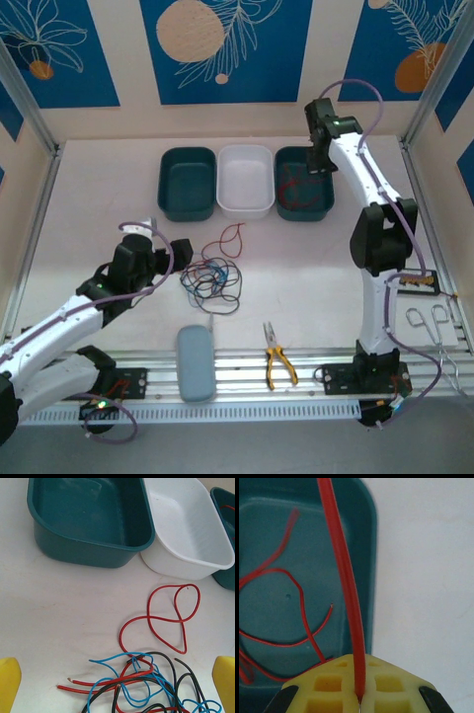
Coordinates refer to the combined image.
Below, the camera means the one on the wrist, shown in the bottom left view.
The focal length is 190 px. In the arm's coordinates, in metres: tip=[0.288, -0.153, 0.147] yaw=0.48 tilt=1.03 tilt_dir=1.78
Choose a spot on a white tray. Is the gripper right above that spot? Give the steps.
White tray: at (186, 527)
Where the gripper would land: (64, 687)
Offset right in the image ≈ 0.222 m
Offset up in the image ≈ 0.323 m
Image right, in the arm's axes = (cos(yaw), sin(yaw)) = (cos(0.48), sin(0.48)) = (0.887, 0.462)
Image up, in the arm's axes = (-sin(yaw), cos(yaw)) = (-0.462, 0.887)
Move = offset right × image right + offset up × image up = 0.222 × (0.887, 0.462) + 0.323 × (-0.462, 0.887) = (0.048, 0.389) m
New position = tip + move = (0.288, -0.153) + (0.048, 0.389) = (0.336, 0.236) m
Distance to move = √(0.048² + 0.389²) = 0.392 m
Lined up (within 0.02 m)? 0.392 ≥ 0.02, so no
